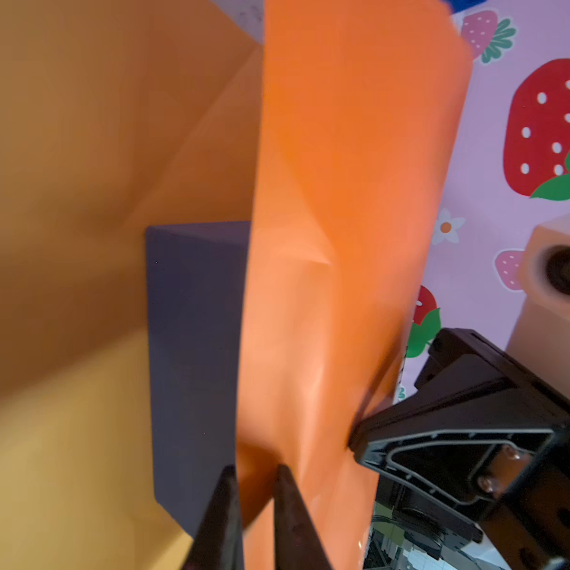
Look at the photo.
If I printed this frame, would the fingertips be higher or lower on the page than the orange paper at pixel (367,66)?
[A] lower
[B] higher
A
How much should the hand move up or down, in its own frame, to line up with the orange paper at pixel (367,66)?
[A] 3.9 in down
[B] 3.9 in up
B
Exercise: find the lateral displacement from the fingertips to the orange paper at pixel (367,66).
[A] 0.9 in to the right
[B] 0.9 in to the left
A
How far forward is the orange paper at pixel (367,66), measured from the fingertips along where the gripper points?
0.6 in.
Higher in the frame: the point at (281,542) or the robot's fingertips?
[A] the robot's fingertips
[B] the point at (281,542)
A
